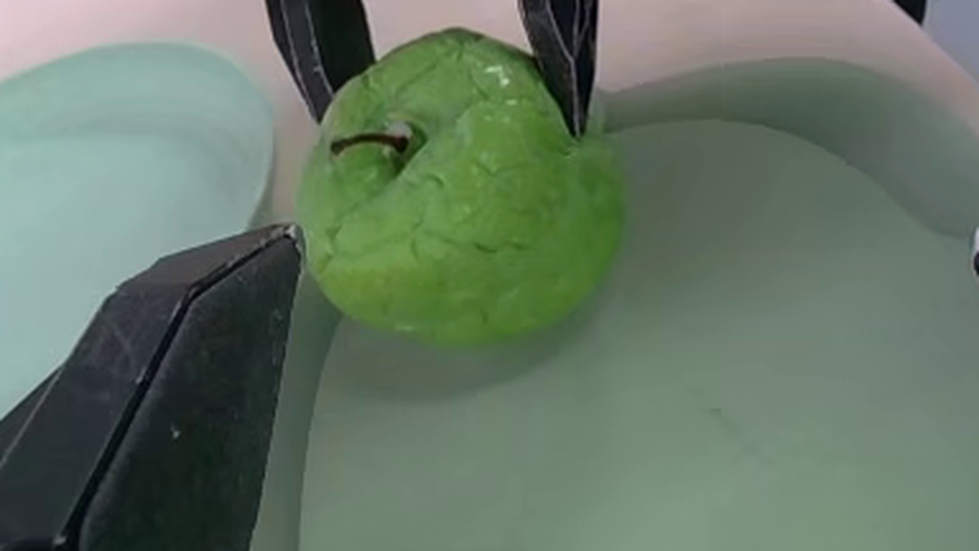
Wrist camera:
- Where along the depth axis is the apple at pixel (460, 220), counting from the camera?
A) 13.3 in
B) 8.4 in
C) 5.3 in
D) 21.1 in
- B
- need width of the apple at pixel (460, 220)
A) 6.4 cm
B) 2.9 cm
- A
